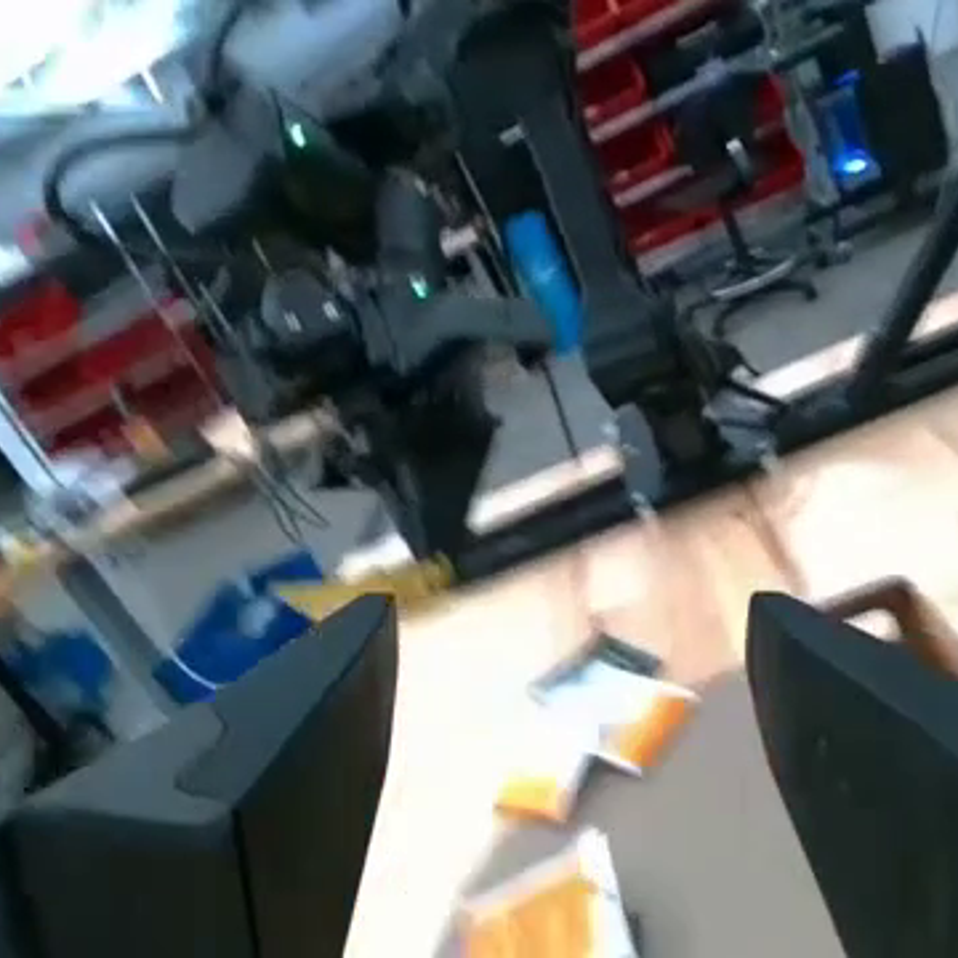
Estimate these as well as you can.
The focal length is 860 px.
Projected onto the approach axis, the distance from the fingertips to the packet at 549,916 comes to 20.6 cm.
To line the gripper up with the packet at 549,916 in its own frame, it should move 1.2 cm to the right and 26.4 cm down.
